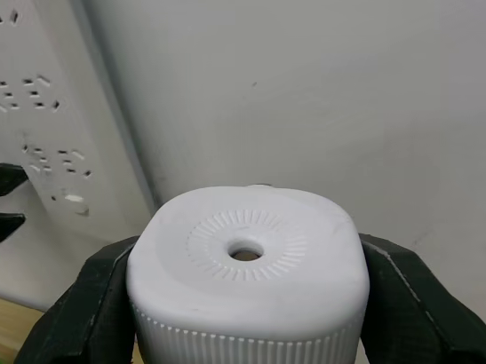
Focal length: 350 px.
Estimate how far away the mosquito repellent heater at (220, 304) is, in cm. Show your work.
Physical span: about 4.8 cm
Opposite edges: (131, 304), (367, 304)
Span in pixels = 367 - 131 = 236 px
Distance = focal length * physical span / span in pixels = 350 * 4.8 / 236 = 7.1 cm
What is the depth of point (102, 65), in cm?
17.3
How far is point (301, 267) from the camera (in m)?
0.076
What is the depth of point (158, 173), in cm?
21.3
